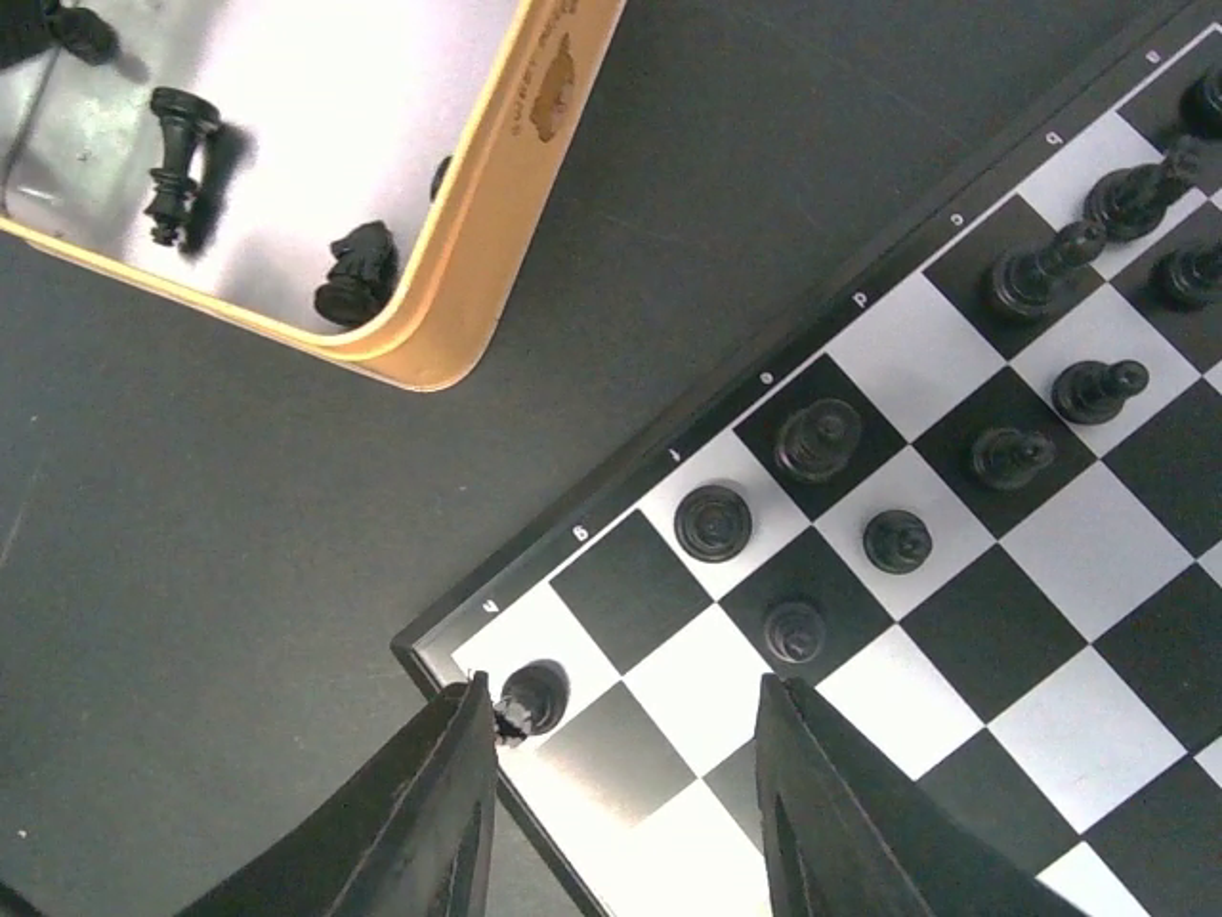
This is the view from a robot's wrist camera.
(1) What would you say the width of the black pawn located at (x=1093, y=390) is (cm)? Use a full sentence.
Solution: The width across the black pawn located at (x=1093, y=390) works out to 1.9 cm.
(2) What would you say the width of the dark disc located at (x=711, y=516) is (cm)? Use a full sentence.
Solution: The width across the dark disc located at (x=711, y=516) works out to 1.9 cm.
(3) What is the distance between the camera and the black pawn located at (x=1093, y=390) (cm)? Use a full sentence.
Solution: From where the picture was taken, the black pawn located at (x=1093, y=390) is about 17.3 cm away.
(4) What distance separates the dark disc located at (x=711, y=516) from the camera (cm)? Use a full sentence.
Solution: Judging by eye, the dark disc located at (x=711, y=516) is 18.5 cm from the camera.
